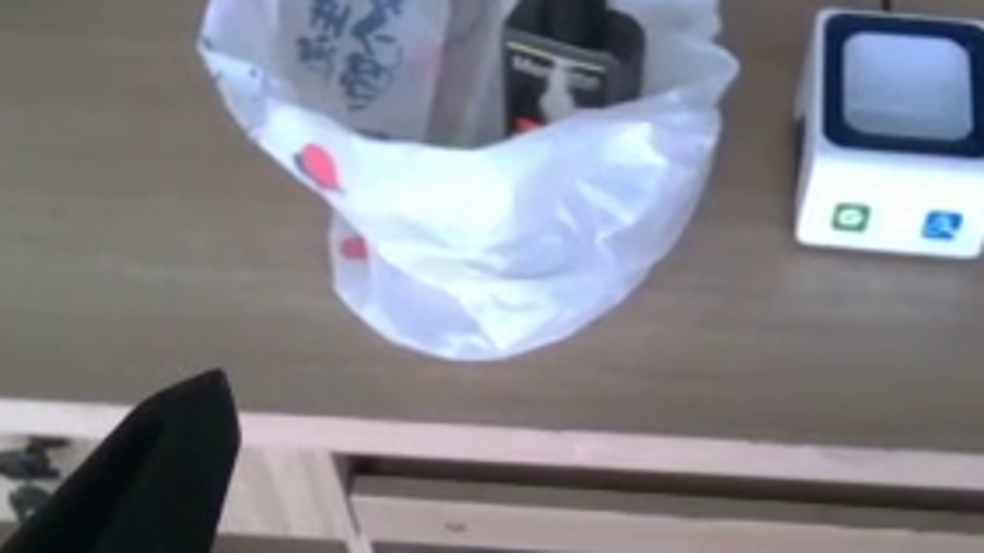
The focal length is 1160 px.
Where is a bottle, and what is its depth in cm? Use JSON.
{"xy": [576, 43], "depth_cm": 52.8}
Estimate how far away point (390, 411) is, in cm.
53.7
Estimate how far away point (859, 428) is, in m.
0.534
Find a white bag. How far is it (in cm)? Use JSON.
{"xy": [495, 236], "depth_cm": 50.0}
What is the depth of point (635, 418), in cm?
53.5
